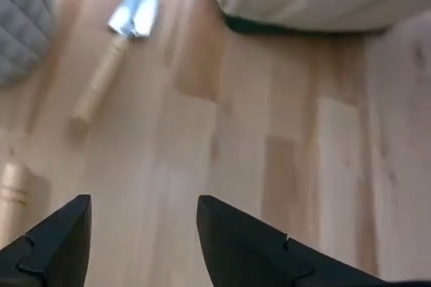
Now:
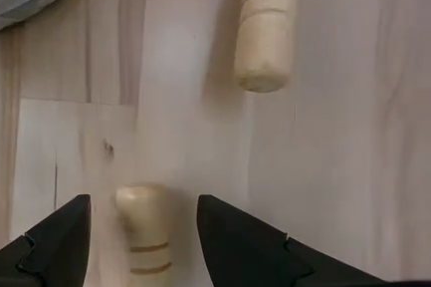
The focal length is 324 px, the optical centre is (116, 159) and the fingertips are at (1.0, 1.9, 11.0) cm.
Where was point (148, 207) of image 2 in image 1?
[19, 176]
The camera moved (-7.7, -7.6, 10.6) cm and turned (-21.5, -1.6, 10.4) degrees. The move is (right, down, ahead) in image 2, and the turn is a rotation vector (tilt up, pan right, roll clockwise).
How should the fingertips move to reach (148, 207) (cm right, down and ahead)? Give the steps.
Same point in image 1: (19, 176)
Lens distortion: small
With the camera's turn undone = (19, 176) rotated by (21.5, 1.6, -10.4) degrees = (18, 69)
Shift in y = 69 - 207 = -138 px
Pixels from centre = 69 - 159 = -90 px
Depth = (focal length · move down - pixels from centre · move ahead) / shift = (324 · (-7.6) - (-90) · 10.6) / (-138) = (-2462.4 - (-954)) / (-138) = -1508.4 / (-138) = 10.9 cm
Right of the camera = (x - centre x) · depth / focal length = (148 - 116) · 10.9 / 324 = 1.1 cm
Down from the camera = (y - centre y) · depth / focal length = (207 - 159) · 10.9 / 324 = 1.6 cm
Offset = (right, down, depth) - fingertips = (1.1, 1.6, 10.9) - (1.0, 1.9, 11.0) = (0.1, -0.3, -0.1) cm
Between the fingers? yes
